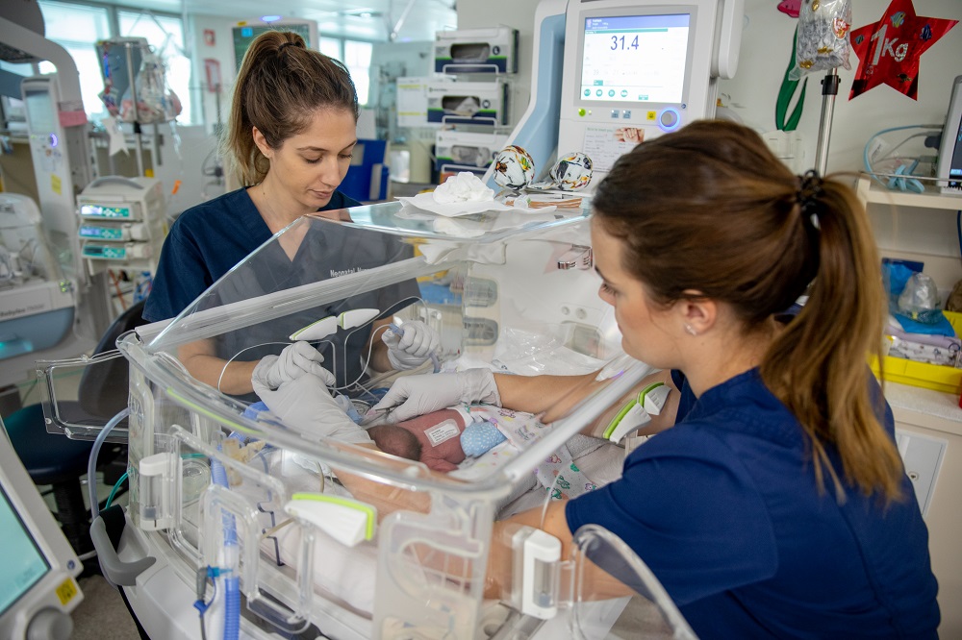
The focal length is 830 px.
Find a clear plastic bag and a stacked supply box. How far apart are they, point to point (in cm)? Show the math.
Clear plastic bag: at (151, 94), depth ≈ 291.7 cm
Stacked supply box: at (468, 103), depth ≈ 263.4 cm
Gap in the image plane ≈ 111.7 cm
Depth gap = 291.7 - 263.4 = 28.3 cm
Straight-line distance = √(gap in the image plane² + depth gap²) = √(111.7² + 28.3²) = 115.2 cm
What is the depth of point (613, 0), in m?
1.920
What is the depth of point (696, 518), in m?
1.011
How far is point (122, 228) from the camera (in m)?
2.576
